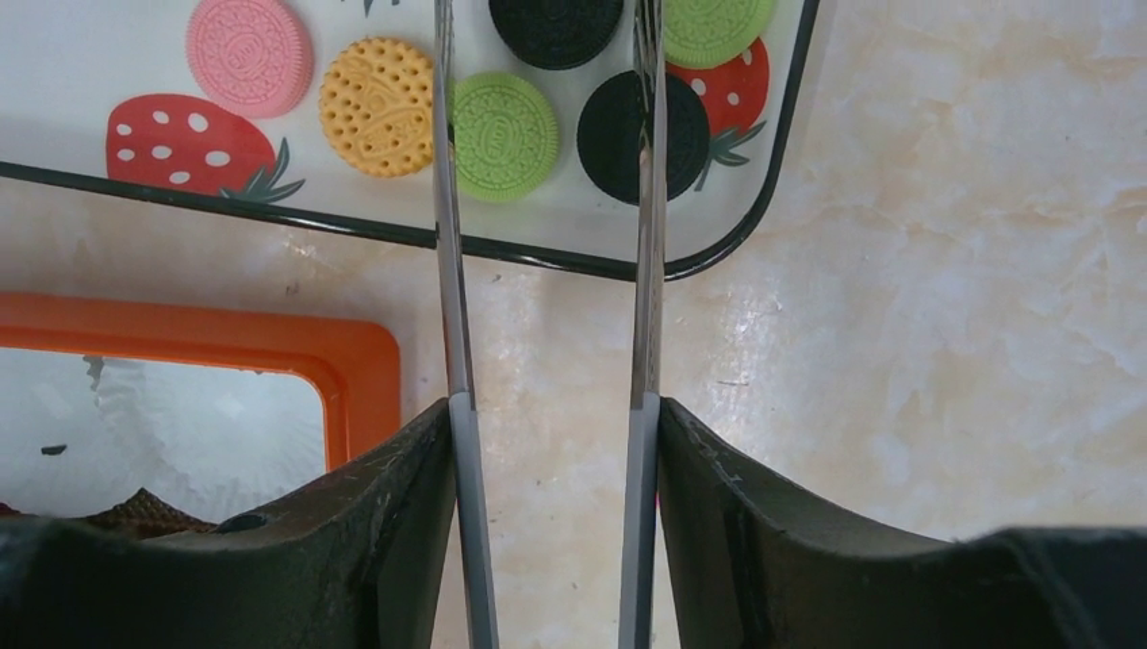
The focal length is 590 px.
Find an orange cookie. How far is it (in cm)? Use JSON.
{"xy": [376, 93], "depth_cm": 20.9}
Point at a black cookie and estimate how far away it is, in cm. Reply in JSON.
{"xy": [555, 33], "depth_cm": 20.0}
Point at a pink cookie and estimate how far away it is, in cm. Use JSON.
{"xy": [249, 41], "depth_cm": 21.3}
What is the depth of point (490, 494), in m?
0.258
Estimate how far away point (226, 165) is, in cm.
22.6
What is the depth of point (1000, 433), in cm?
23.6
